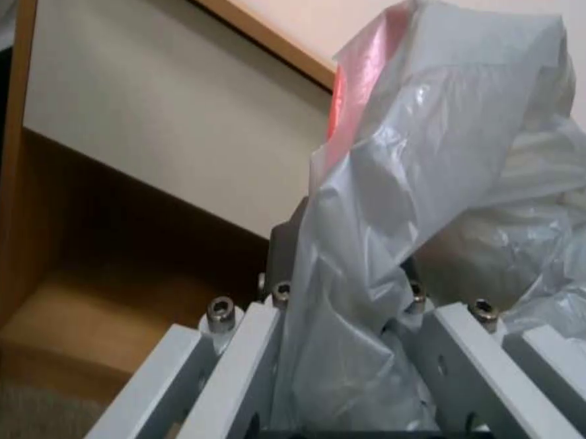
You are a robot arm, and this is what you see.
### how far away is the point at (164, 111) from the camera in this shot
Around 302 millimetres.

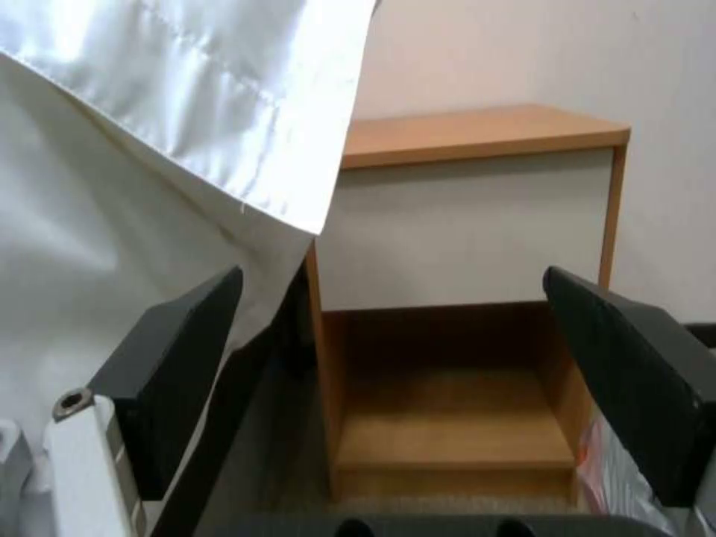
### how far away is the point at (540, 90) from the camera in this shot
Around 680 millimetres.

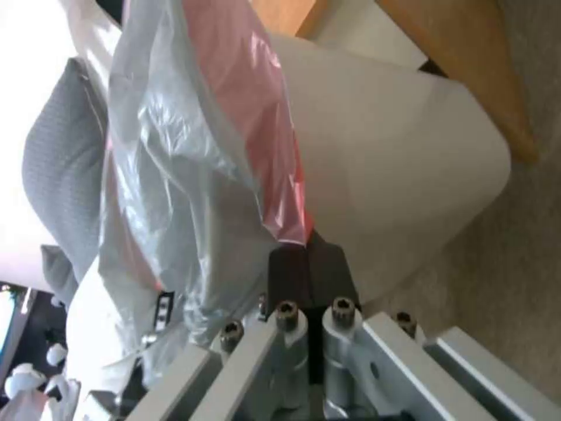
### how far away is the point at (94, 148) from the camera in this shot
Around 630 millimetres.

